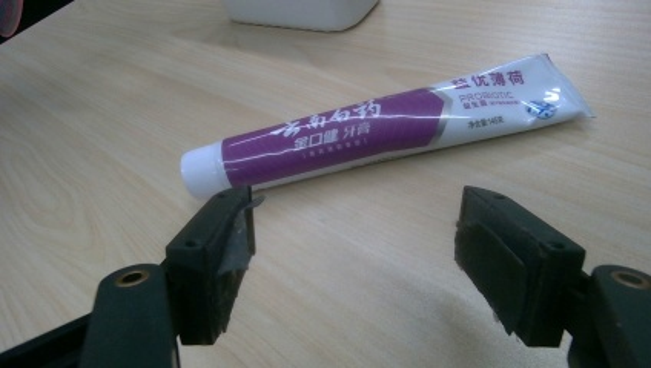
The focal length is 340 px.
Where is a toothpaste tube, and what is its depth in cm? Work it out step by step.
Location: (512, 98)
Endpoints: (181, 172), (570, 84)
Apparent size = sqrt((570 - 181)^2 + (172 - 84)^2) = 399 px
Actual size ≈ 19.6 cm
Depth = focal length * actual size / apparent size = 340 * 19.6 / 399 = 16.7 cm
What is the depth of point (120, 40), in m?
0.357
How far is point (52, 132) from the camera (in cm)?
27.7
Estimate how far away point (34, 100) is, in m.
0.321
